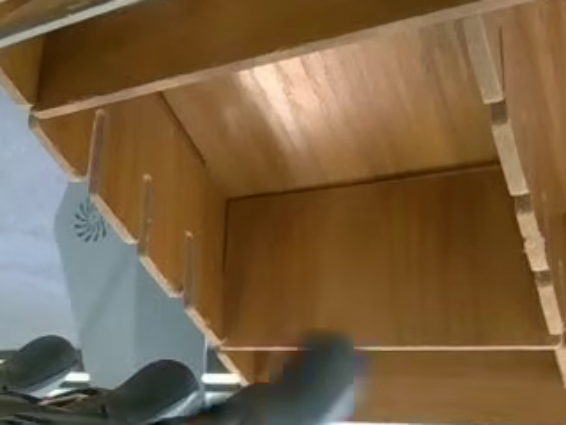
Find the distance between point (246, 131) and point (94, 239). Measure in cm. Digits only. 108.8
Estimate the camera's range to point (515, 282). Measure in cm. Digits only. 19.9
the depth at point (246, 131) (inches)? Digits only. 8.6
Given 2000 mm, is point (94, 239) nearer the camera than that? Yes
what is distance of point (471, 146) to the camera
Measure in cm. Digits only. 20.9
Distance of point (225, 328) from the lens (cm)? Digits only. 22.7
